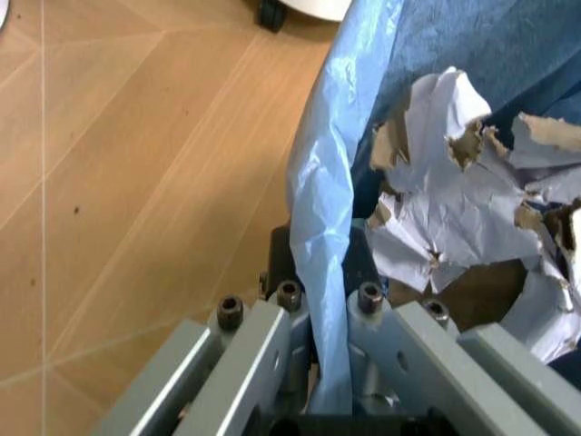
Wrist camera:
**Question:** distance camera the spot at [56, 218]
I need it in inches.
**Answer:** It's roughly 16.6 in from the lens.

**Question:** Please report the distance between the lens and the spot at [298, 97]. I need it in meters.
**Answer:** It's about 0.556 m away.

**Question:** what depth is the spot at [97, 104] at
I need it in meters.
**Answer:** Around 0.487 m.

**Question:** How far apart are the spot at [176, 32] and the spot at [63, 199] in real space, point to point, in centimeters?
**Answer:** Around 30.1 cm, point to point.

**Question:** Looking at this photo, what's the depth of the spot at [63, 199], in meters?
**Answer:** Approximately 0.431 m.

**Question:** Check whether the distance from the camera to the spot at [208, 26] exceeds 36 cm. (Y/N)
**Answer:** Y

